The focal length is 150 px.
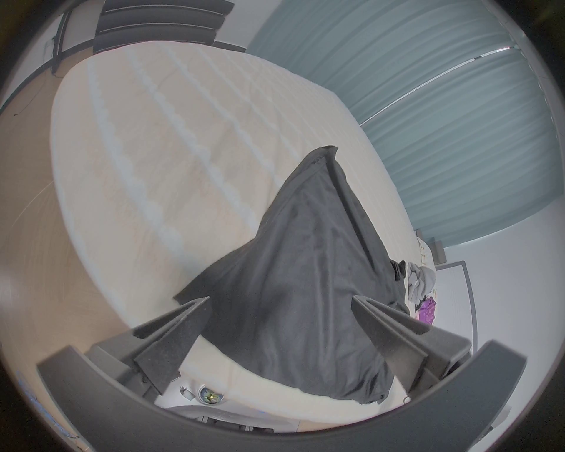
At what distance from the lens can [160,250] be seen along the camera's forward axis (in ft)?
0.338

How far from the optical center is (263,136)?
0.692 ft

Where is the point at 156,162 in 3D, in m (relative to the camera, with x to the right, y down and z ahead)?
(-0.121, -0.061, 0.114)

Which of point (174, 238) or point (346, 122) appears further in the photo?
point (346, 122)

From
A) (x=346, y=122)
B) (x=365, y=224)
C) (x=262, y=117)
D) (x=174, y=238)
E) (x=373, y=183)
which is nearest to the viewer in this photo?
(x=174, y=238)

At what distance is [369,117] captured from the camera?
3.564 feet

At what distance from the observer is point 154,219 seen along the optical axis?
106mm

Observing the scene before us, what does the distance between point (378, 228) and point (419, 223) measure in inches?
62.01

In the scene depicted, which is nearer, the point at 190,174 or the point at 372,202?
the point at 190,174

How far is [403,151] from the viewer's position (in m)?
1.094

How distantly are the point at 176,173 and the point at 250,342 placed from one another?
0.571ft

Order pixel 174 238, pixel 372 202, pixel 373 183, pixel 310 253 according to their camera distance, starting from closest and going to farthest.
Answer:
pixel 174 238 → pixel 310 253 → pixel 372 202 → pixel 373 183

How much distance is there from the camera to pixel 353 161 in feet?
1.491

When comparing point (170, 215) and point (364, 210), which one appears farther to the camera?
point (364, 210)

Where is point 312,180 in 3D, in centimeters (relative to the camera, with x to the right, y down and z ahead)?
(5.2, -7.6, 24.7)

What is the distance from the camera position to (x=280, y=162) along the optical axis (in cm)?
21.5

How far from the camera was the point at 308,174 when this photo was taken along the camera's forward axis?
24.4cm

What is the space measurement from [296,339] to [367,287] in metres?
0.197

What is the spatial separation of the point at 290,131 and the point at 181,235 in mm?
263

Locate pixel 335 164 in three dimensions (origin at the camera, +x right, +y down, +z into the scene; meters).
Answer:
(0.117, -0.134, 0.307)

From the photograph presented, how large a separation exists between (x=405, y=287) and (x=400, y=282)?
13.0 cm

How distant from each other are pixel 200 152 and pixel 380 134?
1.597 metres

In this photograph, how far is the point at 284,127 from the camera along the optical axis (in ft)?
0.844
